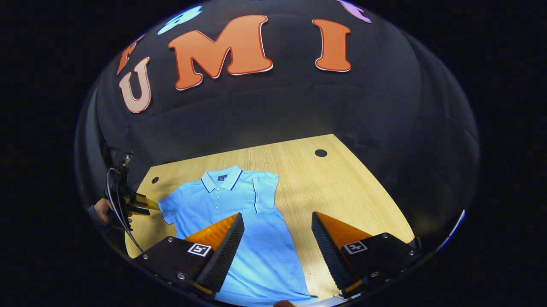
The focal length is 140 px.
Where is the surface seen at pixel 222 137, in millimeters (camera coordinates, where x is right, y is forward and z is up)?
(-224, 559, 96)

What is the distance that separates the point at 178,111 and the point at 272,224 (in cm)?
56.0

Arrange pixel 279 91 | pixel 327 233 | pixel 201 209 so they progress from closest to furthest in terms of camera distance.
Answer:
pixel 327 233 < pixel 201 209 < pixel 279 91

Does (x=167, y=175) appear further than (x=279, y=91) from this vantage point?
Yes

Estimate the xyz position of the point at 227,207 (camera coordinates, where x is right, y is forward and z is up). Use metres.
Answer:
(-0.145, 0.376, -0.174)

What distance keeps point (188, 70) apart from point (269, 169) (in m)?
0.515

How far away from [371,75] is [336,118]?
312 millimetres

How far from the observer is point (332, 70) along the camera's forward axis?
0.382m

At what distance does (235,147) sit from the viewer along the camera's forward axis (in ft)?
2.013

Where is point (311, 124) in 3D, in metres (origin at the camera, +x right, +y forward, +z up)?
(0.166, 0.584, 0.165)

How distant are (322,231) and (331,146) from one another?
0.538m

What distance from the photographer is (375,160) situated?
63.3cm

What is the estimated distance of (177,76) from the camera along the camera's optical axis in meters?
0.303

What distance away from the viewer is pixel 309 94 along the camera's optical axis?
464mm

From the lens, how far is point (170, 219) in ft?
1.070

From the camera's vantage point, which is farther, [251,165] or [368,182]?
[251,165]

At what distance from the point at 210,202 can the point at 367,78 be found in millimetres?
833

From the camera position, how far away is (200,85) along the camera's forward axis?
36.1cm

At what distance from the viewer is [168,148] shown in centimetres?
53.2

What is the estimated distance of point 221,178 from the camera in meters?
0.475

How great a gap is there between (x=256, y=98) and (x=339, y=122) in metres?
0.405

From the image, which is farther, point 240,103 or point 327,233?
point 240,103

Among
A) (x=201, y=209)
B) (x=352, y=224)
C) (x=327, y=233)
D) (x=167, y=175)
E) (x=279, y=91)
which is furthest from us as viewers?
(x=167, y=175)
